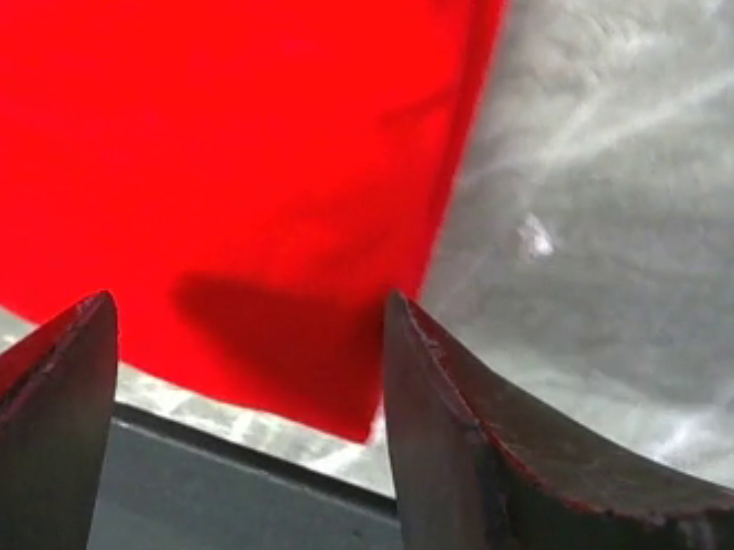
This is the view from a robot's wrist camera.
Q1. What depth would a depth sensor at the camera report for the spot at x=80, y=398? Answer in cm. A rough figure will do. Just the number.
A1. 12

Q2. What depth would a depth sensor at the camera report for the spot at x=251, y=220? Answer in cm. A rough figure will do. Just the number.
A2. 16

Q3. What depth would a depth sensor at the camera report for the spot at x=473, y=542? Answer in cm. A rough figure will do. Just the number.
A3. 8

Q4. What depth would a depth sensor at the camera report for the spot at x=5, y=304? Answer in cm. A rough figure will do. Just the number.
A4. 20

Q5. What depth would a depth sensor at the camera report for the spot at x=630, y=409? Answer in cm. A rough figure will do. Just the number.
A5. 18

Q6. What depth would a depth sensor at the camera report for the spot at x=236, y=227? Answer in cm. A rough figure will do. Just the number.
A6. 17

